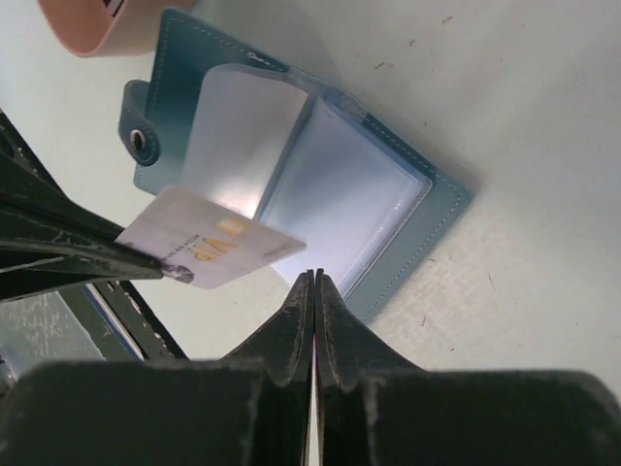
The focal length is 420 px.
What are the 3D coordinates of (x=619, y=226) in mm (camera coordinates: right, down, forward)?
(108, -2, 143)

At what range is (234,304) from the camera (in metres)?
0.29

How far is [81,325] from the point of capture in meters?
0.46

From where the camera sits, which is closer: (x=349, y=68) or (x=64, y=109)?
(x=349, y=68)

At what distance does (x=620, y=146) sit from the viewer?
0.14 m

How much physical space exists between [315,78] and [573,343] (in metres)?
0.16

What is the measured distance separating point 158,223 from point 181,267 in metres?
0.04

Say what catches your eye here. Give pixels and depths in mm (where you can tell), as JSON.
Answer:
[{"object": "open holder", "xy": [312, 184], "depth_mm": 198}, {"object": "clear sleeves", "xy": [342, 194]}]

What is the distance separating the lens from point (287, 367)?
2.80 inches

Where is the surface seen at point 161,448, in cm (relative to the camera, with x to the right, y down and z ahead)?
(-1.1, 1.5, 3.0)

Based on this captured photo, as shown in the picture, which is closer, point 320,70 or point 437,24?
point 437,24

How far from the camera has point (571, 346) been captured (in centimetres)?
16.6

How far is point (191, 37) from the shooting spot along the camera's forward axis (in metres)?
0.18

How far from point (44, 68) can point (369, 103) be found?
0.30 metres

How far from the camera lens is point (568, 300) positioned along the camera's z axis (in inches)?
6.34

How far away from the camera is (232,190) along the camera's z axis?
0.20 m

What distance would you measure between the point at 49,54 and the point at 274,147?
0.25m

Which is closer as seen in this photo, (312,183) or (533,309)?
(533,309)
